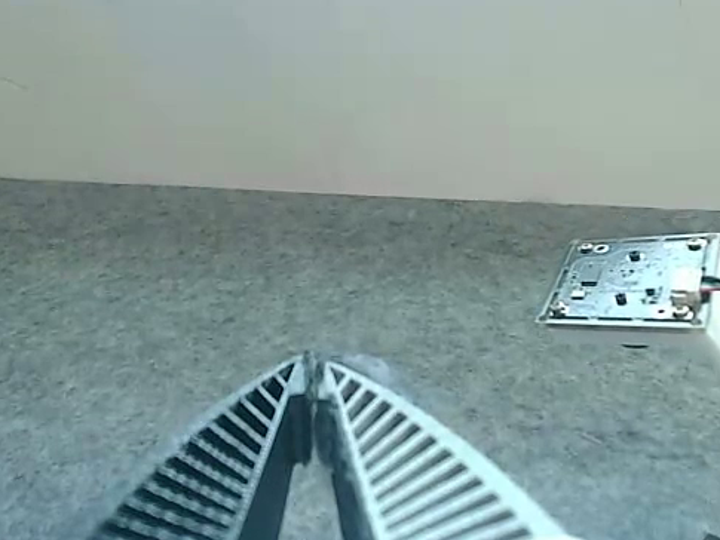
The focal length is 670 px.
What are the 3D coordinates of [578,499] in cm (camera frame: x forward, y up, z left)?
(25.8, -8.7, -8.3)

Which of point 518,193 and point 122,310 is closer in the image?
point 122,310

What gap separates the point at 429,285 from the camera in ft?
1.254

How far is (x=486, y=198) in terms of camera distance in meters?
0.472

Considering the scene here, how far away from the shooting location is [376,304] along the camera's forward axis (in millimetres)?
368

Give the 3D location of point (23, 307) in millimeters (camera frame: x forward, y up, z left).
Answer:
(374, -21, 190)

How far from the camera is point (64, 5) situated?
446mm

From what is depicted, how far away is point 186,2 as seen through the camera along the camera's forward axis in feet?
1.416

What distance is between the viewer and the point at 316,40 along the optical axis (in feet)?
1.417

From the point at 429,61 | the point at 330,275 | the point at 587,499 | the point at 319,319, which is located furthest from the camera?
the point at 429,61

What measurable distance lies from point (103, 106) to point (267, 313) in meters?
0.229

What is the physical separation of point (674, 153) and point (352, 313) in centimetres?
23.9

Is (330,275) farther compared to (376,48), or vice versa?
(376,48)

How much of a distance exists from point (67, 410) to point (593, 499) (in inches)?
9.00

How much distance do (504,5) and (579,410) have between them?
0.803 feet

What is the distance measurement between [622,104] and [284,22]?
220 mm

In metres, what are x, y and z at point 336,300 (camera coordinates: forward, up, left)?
(0.373, -0.017, 0.013)

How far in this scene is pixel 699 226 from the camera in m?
0.432

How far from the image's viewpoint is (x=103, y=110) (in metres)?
0.483

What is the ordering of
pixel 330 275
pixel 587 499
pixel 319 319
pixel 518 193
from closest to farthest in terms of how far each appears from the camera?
pixel 587 499
pixel 319 319
pixel 330 275
pixel 518 193

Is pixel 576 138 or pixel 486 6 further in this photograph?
pixel 576 138

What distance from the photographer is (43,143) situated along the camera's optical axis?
0.506 m

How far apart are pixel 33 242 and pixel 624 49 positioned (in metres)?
0.392
